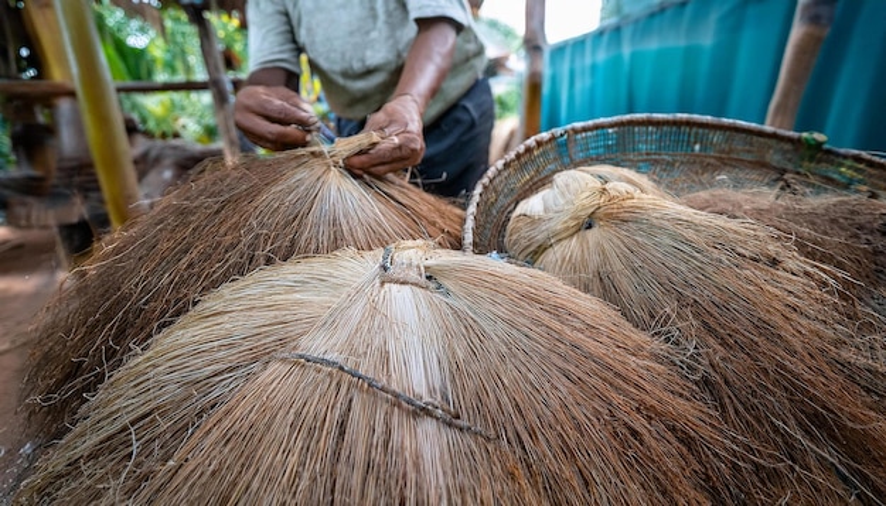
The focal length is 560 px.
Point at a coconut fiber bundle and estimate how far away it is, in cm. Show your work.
Pixel: (213, 257)
Endpoints: (34, 351), (391, 177)
Span in pixels = √((391 - 34)² + (351 - 177)²) = 397 px
Physical span ≈ 52.0 cm
Depth = focal length · physical span / span in pixels = 560 · 52.0 / 397 = 73.4 cm
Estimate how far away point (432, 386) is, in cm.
48.6
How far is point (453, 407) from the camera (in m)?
0.477
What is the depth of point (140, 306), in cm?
68.3
